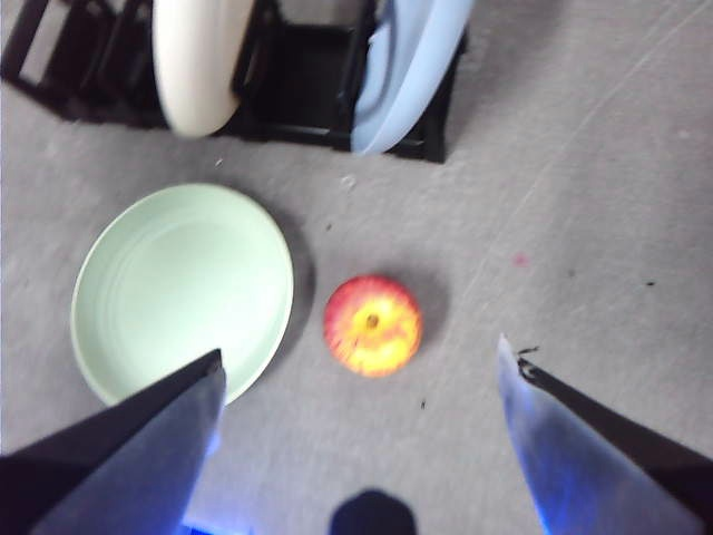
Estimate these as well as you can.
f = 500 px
### In the direction the gripper is pointing, how far off is the apple? In inches, please. Reply in plain English.
About 7.5 inches.

### The green plate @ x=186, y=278 left of the gripper? Return a boolean.
True

### L/R offset to the apple from the tips? In inches, please. Reply in plain English.
Best guess: 0.2 inches to the right.

### How far should I advance the hand so its fingertips are level with the green plate? In inches, please. Reply in plain English.
The green plate is 11.7 inches ahead.

